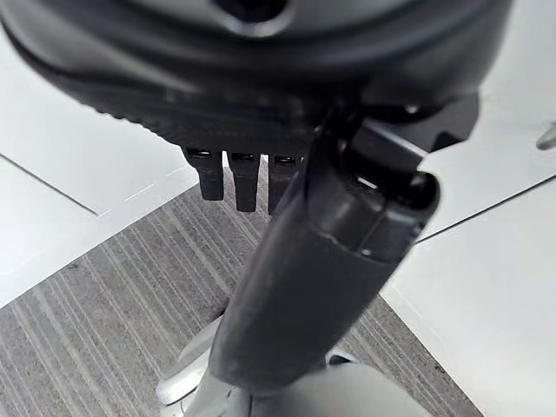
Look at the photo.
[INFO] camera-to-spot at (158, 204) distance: 621 mm.
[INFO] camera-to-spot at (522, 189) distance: 214 mm.
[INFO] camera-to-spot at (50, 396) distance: 508 mm.
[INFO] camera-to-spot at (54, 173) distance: 383 mm.
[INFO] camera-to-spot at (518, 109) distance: 178 mm.
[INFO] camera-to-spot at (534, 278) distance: 262 mm.
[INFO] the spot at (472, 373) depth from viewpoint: 533 mm.
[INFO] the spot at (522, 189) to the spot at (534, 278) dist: 111 mm.
